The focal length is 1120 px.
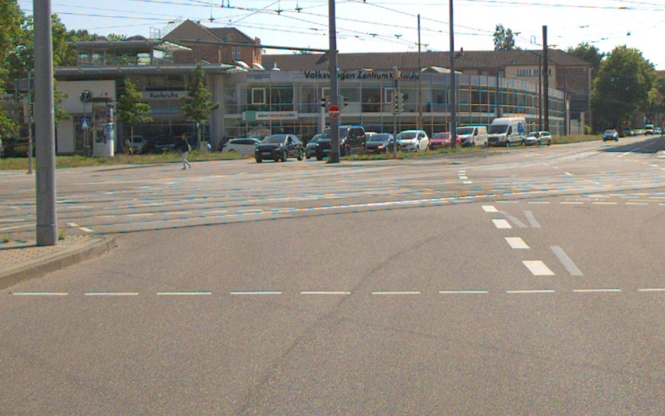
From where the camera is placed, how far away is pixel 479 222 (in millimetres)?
19159

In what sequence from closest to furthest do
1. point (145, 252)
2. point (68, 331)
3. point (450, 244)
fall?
point (68, 331), point (145, 252), point (450, 244)

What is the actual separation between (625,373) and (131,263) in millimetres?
7932

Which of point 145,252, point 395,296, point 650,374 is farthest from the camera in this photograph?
point 145,252

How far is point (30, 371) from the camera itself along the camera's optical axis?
7595 mm

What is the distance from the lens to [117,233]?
17.8 meters

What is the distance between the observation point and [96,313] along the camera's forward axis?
9.97 meters

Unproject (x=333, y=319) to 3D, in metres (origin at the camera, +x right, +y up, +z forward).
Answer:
(0.01, -0.91, 9.73)

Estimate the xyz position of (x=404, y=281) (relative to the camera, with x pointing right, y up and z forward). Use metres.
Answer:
(0.79, -0.76, 12.19)

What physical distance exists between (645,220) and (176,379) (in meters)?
13.8

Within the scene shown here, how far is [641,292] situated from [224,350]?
481cm

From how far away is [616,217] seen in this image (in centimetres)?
2005

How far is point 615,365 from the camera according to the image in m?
7.60

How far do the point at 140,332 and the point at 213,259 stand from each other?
5.15m

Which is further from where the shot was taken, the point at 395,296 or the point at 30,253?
the point at 30,253

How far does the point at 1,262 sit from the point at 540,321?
640 centimetres

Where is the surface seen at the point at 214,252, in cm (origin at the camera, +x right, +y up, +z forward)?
(-155, -55, 1500)

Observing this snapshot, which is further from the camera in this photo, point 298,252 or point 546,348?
point 298,252

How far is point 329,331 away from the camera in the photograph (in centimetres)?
909

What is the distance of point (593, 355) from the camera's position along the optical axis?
7.91m

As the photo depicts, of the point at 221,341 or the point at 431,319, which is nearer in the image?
the point at 221,341

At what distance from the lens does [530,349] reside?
825 centimetres

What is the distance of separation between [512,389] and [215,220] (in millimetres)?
13290
